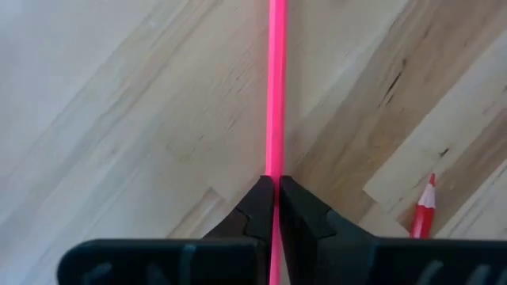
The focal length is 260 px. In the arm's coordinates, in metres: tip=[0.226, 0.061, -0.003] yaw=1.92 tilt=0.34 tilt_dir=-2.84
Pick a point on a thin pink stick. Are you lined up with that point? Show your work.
Thin pink stick: at (276, 94)
Spot straight below the gripper: (276, 185)
Error right in the picture ≈ -0.001 m
Error up in the picture ≈ 0.042 m
Picture right, in the arm's axes = (cos(yaw), sin(yaw)) = (cos(1.92), sin(1.92)) = (-0.342, 0.940)
Picture up, in the arm's axes = (-sin(yaw), cos(yaw)) = (-0.940, -0.342)
Move = error right · picture right + error up · picture up = -0.001 · (-0.342, 0.940) + 0.042 · (-0.940, -0.342) = (-0.039, -0.015) m
Goal = tip + move = (0.226, 0.061) + (-0.039, -0.015) = (0.187, 0.046) m
Length of the move = √((-0.039)² + (-0.015)²) = 0.042 m
Lined up (within 0.02 m)? 0.042 ≥ 0.02, so no
